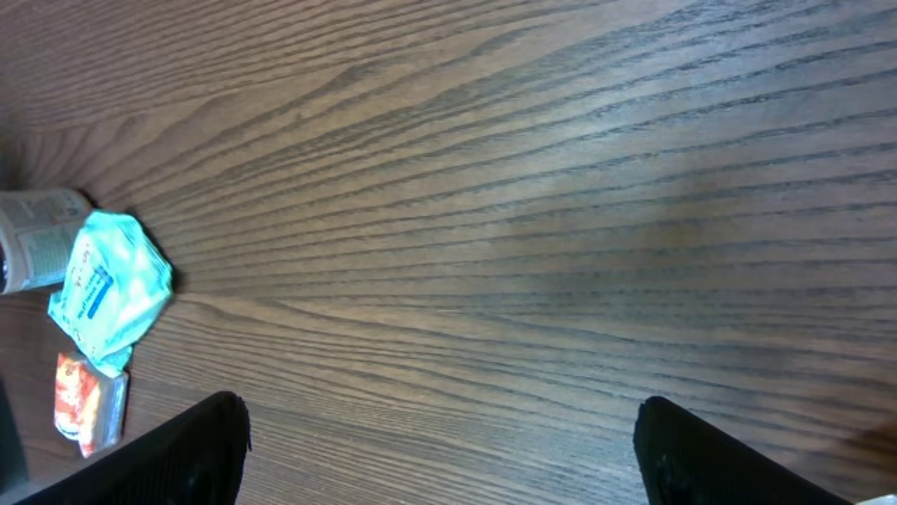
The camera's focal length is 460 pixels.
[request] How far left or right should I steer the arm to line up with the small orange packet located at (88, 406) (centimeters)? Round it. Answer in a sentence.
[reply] The side-to-side move that centers the gripper on the small orange packet located at (88, 406) is 27 centimeters to the left.
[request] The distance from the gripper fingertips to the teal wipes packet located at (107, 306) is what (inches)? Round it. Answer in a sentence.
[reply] The Euclidean distance from the gripper fingertips to the teal wipes packet located at (107, 306) is 12 inches.
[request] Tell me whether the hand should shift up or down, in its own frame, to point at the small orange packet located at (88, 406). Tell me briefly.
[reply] It's down.
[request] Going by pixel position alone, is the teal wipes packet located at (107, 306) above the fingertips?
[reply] Yes.
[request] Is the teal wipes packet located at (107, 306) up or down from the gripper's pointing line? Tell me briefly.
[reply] Move the gripper down.
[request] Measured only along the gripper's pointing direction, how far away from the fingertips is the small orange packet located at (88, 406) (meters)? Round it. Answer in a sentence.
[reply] To be level with the small orange packet located at (88, 406), the gripper must still advance 0.19 meters.
